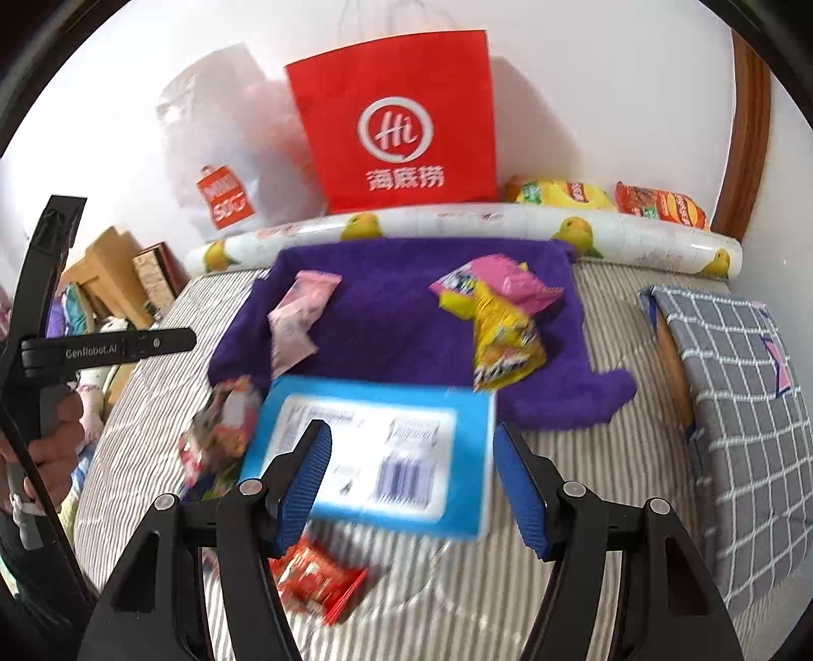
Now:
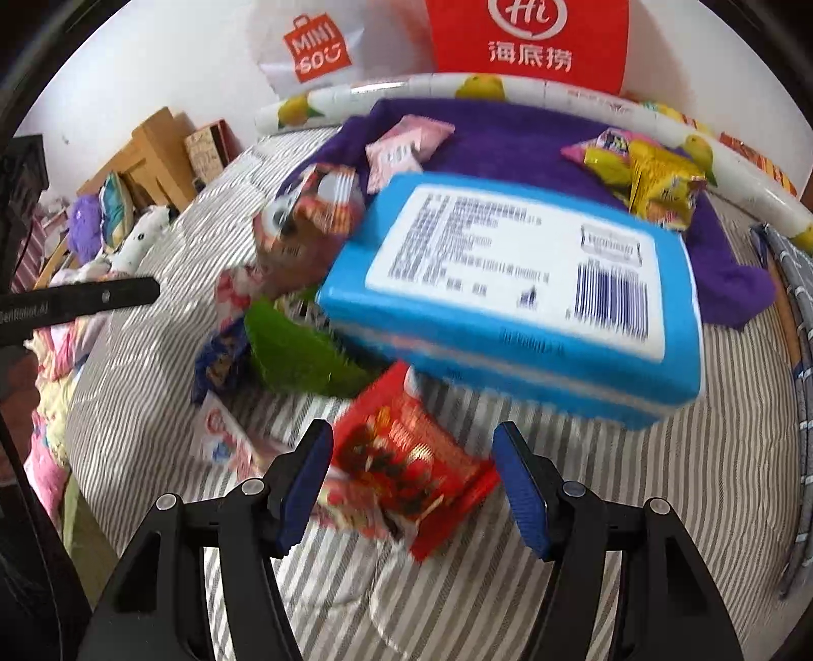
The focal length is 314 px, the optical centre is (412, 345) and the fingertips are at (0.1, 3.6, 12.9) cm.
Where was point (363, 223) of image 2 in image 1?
[256, 433]
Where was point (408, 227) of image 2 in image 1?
[281, 438]
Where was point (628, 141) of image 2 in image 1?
[475, 279]
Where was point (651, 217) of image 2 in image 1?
[489, 361]
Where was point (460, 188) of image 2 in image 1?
[315, 397]
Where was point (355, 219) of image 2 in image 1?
[251, 430]
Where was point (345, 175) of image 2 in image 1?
[241, 391]
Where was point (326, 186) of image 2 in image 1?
[229, 408]
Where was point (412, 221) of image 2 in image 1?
[283, 433]
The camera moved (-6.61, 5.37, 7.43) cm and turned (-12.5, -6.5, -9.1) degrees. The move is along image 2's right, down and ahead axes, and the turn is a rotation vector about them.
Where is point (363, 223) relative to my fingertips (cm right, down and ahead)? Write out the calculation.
In image 1: (256, 433)
Lens distortion: too large to triangulate
Depth by eye ≈ 12.9 cm
Right of the camera ≈ -2.2 cm
Down from the camera ≈ -5.3 cm
From the fingertips = (right, down, depth) − fingertips = (-2.2, -5.3, 12.9) − (0.1, 3.6, 12.9) = (-2.3, -8.9, 0.0) cm
Would closing now pinch that exact spot? no
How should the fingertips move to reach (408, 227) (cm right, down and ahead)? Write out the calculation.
In image 1: (281, 438)
Lens distortion: too large to triangulate
Depth by eye ≈ 12.3 cm
Right of the camera ≈ -0.2 cm
Down from the camera ≈ -4.9 cm
From the fingertips = (right, down, depth) − fingertips = (-0.2, -4.9, 12.3) − (0.1, 3.6, 12.9) = (-0.3, -8.5, -0.6) cm
Would closing now pinch that exact spot? no
